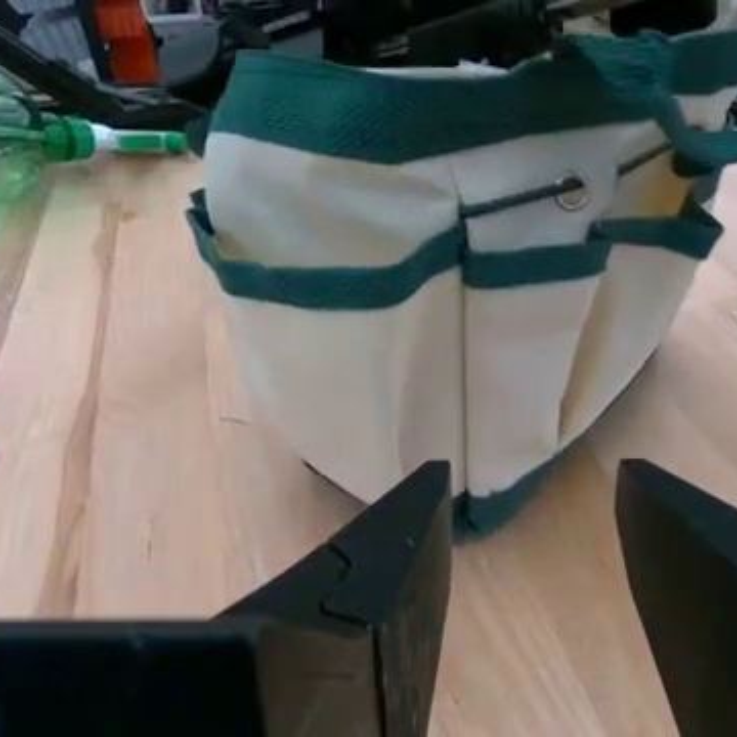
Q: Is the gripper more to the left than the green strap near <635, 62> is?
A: yes
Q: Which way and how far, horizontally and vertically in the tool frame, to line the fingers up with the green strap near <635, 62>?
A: right by 0.024 m, then up by 0.068 m
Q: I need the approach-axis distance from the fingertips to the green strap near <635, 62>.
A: approx. 0.056 m
